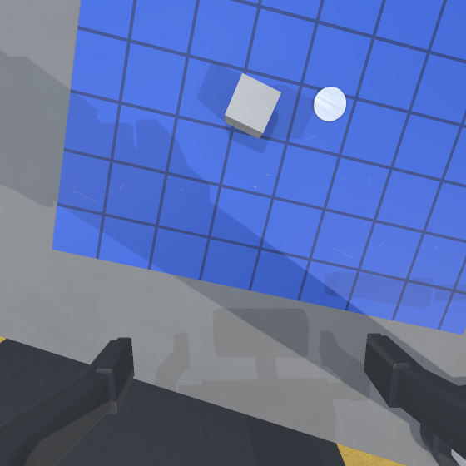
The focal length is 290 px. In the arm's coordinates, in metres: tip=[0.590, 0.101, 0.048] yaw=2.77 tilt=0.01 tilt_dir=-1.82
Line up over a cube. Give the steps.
Cube: at (251, 106)
Spot straight below the gripper: (239, 272)
Error right in the picture: about 0.008 m
Error up in the picture: about 0.130 m
Picture right, in the arm's axes = (cos(yaw), sin(yaw)) = (cos(2.77), sin(2.77)) = (-0.932, 0.363)
Picture up, in the arm's axes = (-sin(yaw), cos(yaw)) = (-0.363, -0.932)
Move = error right * picture right + error up * picture up = 0.008 * (-0.932, 0.363) + 0.130 * (-0.363, -0.932) = (-0.055, -0.118) m
Target = tip + move = (0.590, 0.101) + (-0.055, -0.118) = (0.535, -0.017) m
Length of the move = sqrt((-0.055)^2 + (-0.118)^2) = 0.130 m
Already lined up (within 0.02 m)? 0.130 >= 0.02, so no
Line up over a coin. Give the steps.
Coin: at (329, 104)
Spot straight below the gripper: (239, 272)
Error right in the picture: about 0.072 m
Error up in the picture: about 0.137 m
Picture right, in the arm's axes = (cos(yaw), sin(yaw)) = (cos(2.77), sin(2.77)) = (-0.932, 0.363)
Picture up, in the arm's axes = (-sin(yaw), cos(yaw)) = (-0.363, -0.932)
Move = error right * picture right + error up * picture up = 0.072 * (-0.932, 0.363) + 0.137 * (-0.363, -0.932) = (-0.117, -0.102) m
Target = tip + move = (0.590, 0.101) + (-0.117, -0.102) = (0.473, -0.001) m
Length of the move = sqrt((-0.117)^2 + (-0.102)^2) = 0.155 m
Already lined up (within 0.02 m)? 0.155 >= 0.02, so no
